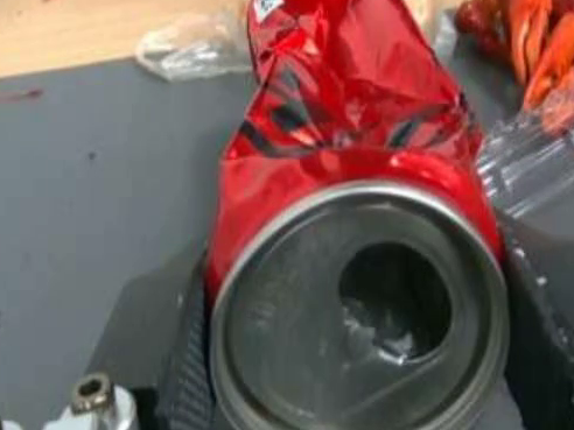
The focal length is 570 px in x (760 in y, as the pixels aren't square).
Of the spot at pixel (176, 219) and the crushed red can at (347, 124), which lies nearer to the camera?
crushed red can at (347, 124)
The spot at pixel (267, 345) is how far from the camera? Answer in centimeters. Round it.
11
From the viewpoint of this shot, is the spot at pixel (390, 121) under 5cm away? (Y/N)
N
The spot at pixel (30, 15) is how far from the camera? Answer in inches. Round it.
14
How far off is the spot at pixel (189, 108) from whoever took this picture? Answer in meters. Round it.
0.25
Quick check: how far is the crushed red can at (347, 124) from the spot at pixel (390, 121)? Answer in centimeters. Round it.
1
